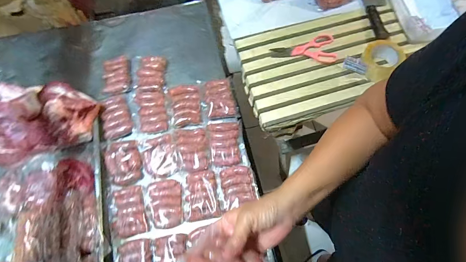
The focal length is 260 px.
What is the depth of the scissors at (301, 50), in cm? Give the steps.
Edge pixels: (270, 50), (334, 39)
Physical size across the line of sight ≈ 19.9 cm
Apparent size = √((334 - 270)² + (50 - 39)²) = 65 px
Depth = focal length × physical size / apparent size = 260 × 19.9 / 65 = 79.6 cm
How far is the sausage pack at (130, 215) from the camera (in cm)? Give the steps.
Edge pixels: (130, 186), (130, 237)
Physical size across the line of sight ≈ 13.5 cm
Apparent size = 237 - 186 = 51 px
Depth = focal length × physical size / apparent size = 260 × 13.5 / 51 = 68.8 cm
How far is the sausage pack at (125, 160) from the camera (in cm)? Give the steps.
Edge pixels: (122, 140), (122, 186)
Physical size across the line of sight ≈ 12.8 cm
Apparent size = 186 - 140 = 46 px
Depth = focal length × physical size / apparent size = 260 × 12.8 / 46 = 72.3 cm
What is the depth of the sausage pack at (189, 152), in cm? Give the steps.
Edge pixels: (191, 128), (191, 172)
Physical size across the line of sight ≈ 12.3 cm
Apparent size = 172 - 128 = 44 px
Depth = focal length × physical size / apparent size = 260 × 12.3 / 44 = 72.7 cm
